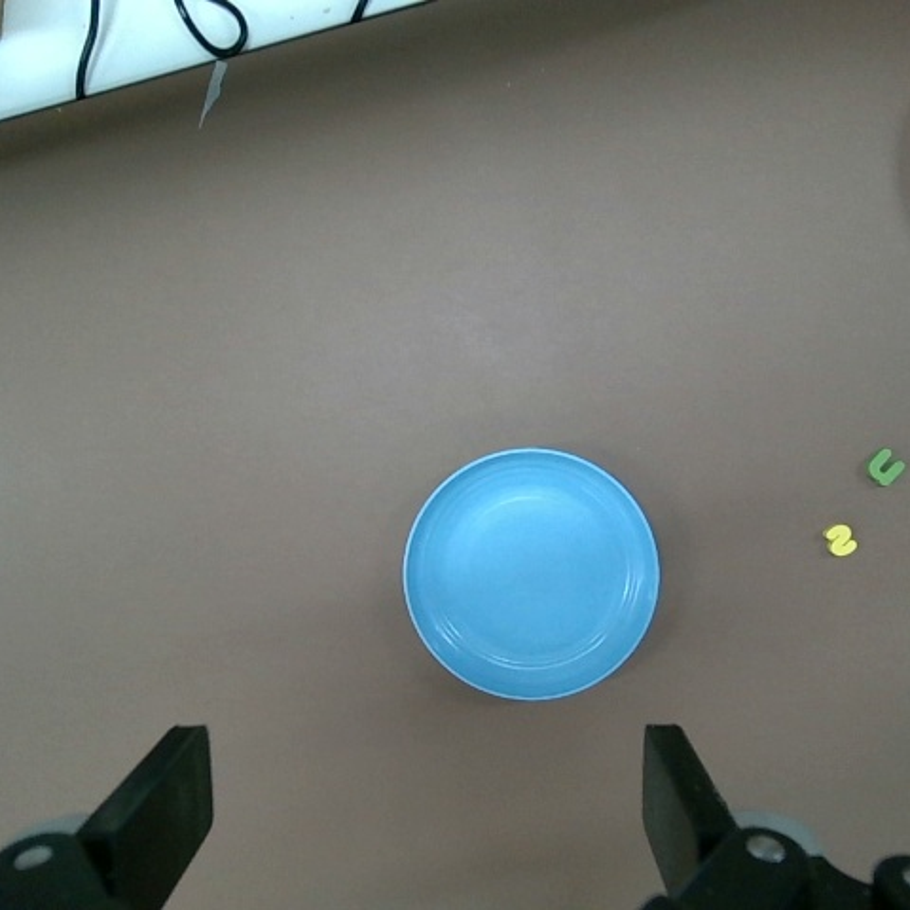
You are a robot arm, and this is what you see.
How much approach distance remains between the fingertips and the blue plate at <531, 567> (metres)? 0.419 metres in the pointing direction.
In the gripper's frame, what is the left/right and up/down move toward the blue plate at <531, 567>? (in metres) It's 0.054 metres to the right and 0.058 metres down in the gripper's frame.
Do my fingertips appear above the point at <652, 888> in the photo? Yes.
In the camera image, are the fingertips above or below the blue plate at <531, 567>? In the camera image, the fingertips are below the blue plate at <531, 567>.
